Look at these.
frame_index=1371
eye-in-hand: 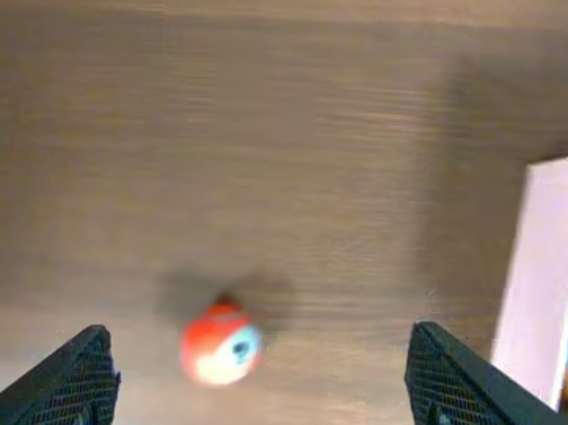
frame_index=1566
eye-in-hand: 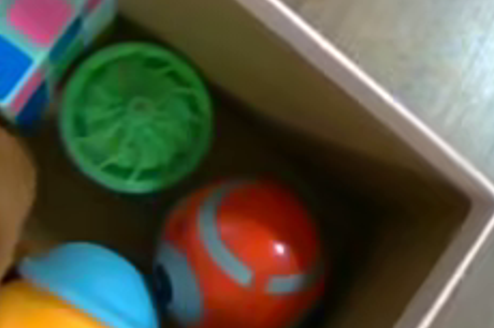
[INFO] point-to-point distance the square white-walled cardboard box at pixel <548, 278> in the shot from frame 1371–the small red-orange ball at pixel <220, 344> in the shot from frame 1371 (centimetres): 24
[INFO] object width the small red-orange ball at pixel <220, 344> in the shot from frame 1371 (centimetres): 6
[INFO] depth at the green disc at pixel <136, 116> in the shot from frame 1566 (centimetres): 24
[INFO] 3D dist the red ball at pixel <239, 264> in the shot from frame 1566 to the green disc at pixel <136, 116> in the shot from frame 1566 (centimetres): 6
